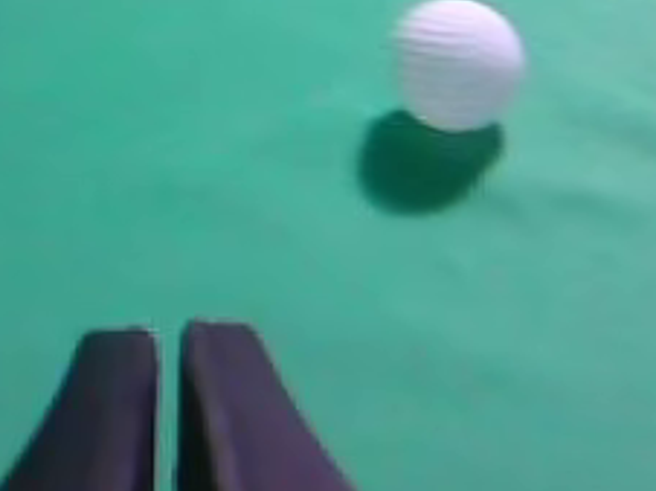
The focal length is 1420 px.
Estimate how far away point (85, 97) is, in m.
0.485
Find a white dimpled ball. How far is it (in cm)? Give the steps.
Location: (460, 50)
Edge pixels: (402, 71), (523, 56)
Size in pixels = √((523 − 402)² + (71 − 56)²) = 122 px
Physical size ≈ 3.6 cm
Distance from the camera = focal length × physical size / size in pixels = 1420 × 3.6 / 122 = 41.9 cm
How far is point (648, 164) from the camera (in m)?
0.421
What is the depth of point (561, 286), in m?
0.389
